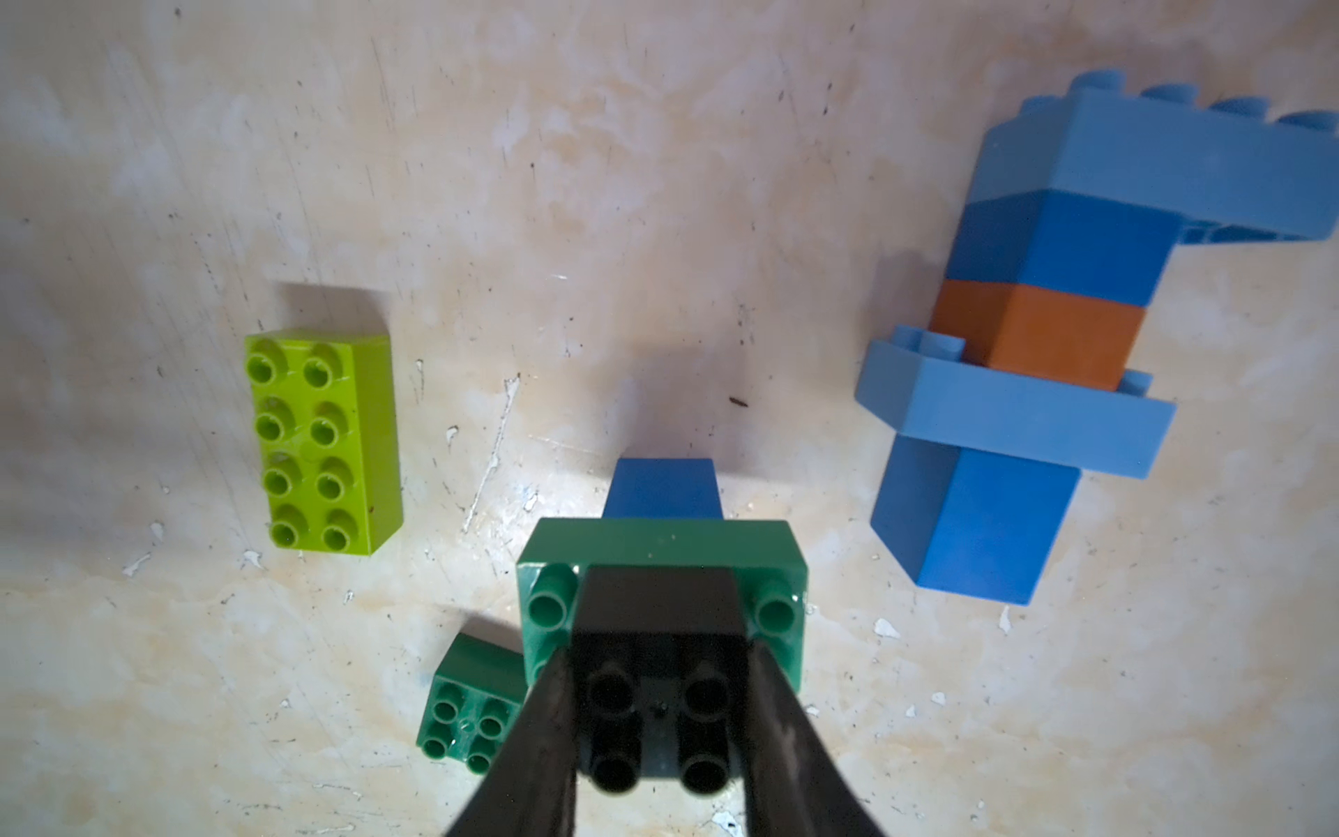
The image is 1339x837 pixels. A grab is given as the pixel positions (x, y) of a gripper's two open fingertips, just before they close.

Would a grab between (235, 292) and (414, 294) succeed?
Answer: No

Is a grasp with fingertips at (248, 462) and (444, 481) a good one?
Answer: Yes

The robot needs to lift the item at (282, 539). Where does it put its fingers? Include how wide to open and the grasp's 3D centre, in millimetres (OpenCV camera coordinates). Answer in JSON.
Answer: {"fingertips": [[312, 285], [365, 564]], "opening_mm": 89, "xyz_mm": [-103, 10, 154]}

